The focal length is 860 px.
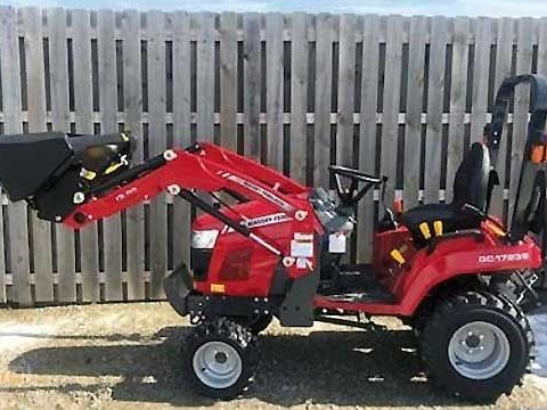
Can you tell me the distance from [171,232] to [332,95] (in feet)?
5.75

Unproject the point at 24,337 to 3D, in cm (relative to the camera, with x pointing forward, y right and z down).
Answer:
(633, -184, 98)

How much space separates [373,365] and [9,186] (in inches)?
103

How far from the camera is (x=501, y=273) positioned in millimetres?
5215

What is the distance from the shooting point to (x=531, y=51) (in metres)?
7.08

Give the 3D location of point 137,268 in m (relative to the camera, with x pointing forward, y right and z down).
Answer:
(7.11, -1.13, 0.53)

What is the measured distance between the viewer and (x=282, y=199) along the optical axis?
5193 mm

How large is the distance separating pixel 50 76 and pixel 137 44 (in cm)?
73

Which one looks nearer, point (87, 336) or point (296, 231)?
point (296, 231)

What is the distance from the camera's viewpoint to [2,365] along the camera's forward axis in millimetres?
5746

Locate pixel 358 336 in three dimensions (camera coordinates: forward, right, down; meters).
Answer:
(6.33, 0.63, 0.98)

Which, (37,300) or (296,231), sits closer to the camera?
(296,231)

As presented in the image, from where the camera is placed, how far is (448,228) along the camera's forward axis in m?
5.24

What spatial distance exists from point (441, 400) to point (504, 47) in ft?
10.7

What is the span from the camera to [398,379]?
548cm

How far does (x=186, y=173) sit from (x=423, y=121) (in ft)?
8.89

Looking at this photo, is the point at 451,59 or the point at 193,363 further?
the point at 451,59

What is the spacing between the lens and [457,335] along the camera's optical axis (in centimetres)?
506

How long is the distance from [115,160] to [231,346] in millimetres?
1351

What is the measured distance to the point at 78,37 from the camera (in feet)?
22.3

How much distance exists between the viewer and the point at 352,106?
7044 mm
